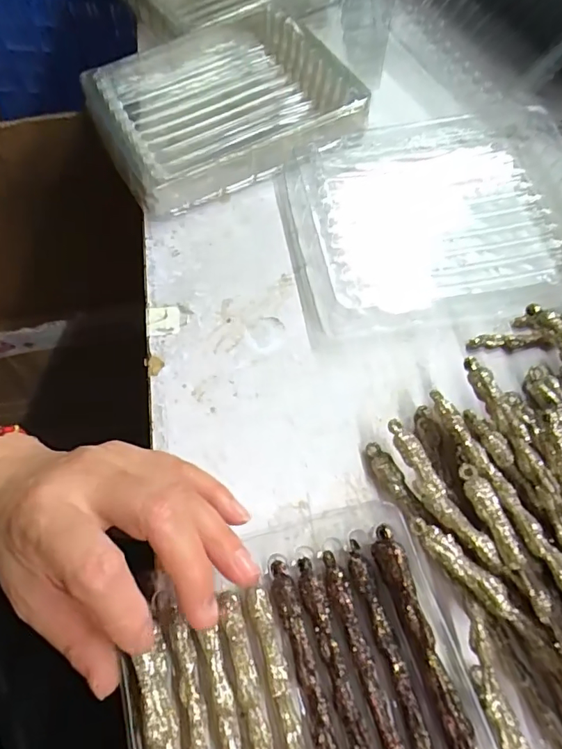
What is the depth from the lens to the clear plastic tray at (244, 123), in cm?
38.3
